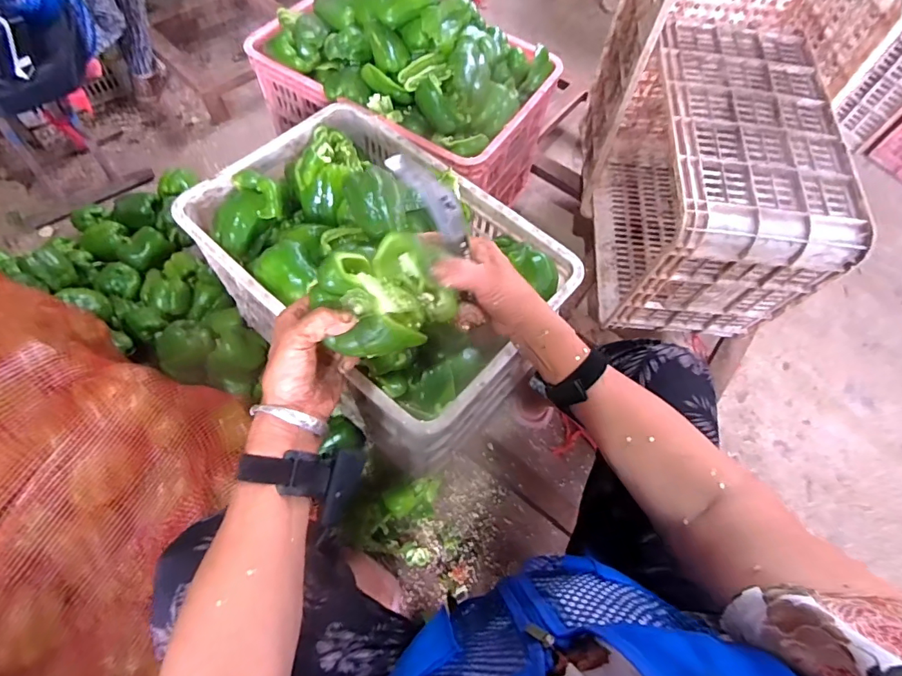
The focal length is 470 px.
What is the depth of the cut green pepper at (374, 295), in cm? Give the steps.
Edges: (324, 340), (458, 296)
Actual span ≈ 12.7 cm
Span in pixels = √((458 − 324)² + (340 − 296)²) = 141 px
Distance = focal length × actual span / span in pixels = 470 × 12.7 / 141 = 42.3 cm
